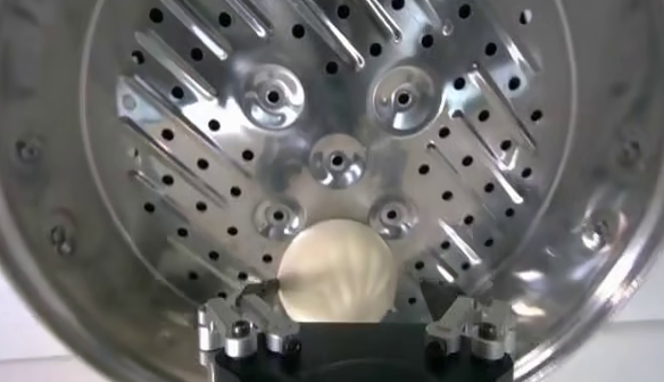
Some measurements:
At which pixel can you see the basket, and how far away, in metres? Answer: [341, 160], 0.225 meters
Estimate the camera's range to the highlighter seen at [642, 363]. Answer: no highlighter in this image
